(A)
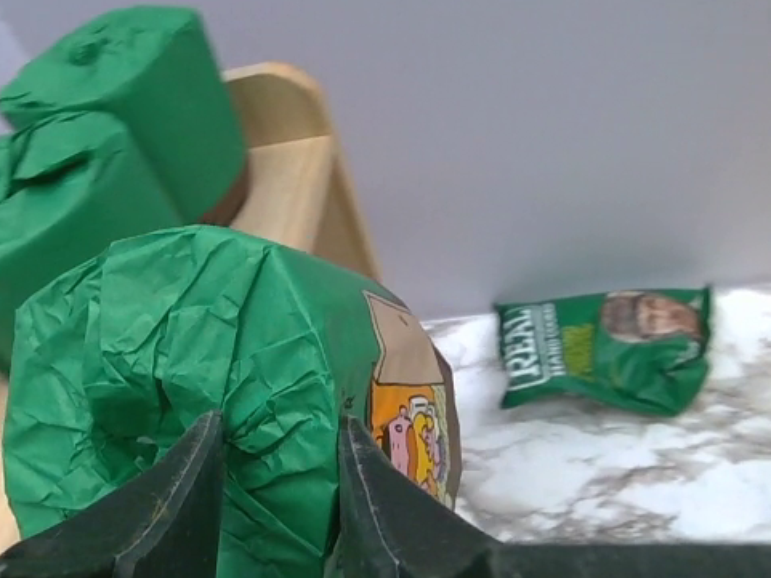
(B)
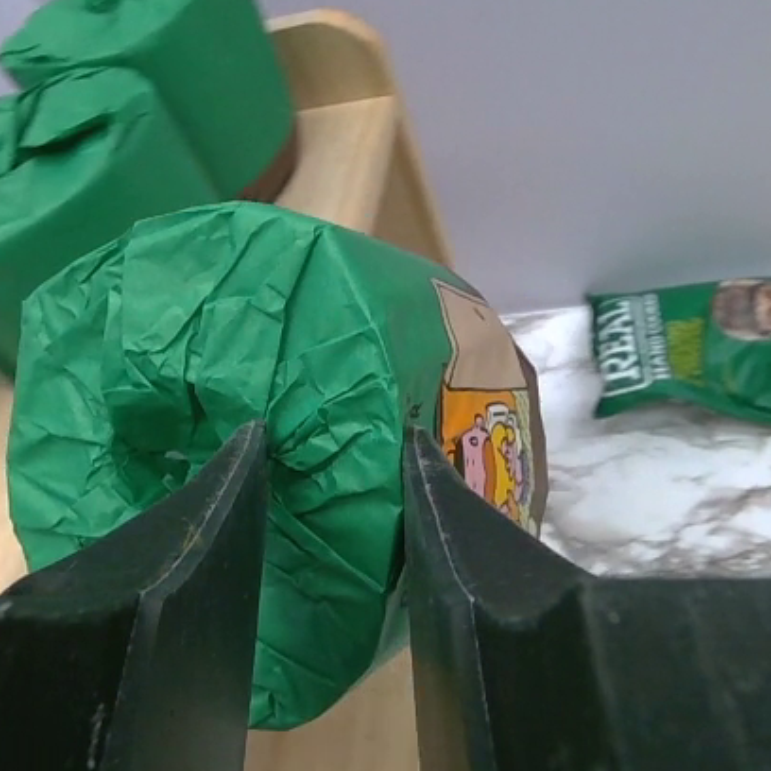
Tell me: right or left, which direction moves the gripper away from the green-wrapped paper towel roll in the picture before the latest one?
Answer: right
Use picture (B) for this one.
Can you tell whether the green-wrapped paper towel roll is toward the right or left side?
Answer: left
